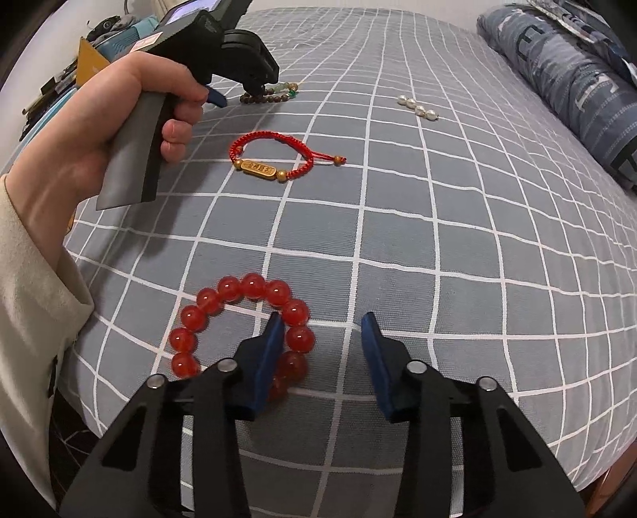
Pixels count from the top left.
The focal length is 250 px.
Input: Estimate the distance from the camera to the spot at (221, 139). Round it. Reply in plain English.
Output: Somewhere near 19 cm.
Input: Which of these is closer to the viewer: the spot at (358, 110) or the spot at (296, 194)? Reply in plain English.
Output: The spot at (296, 194) is nearer the lens.
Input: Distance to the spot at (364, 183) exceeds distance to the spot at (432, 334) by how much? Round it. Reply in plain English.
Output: Around 4 cm, I think.
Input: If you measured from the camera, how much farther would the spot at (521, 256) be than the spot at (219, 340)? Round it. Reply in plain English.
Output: Estimated 2 cm.
